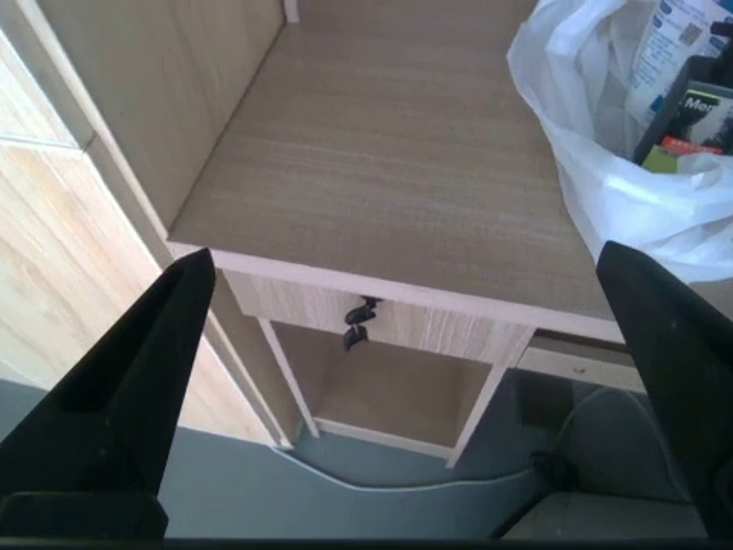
- pixel (258,295)-pixel (278,456) closer to camera: Pixel (258,295).
- estimated depth of pixel (691,64): 14.3 inches.
- pixel (38,150) depth from viewpoint: 12.5 inches.
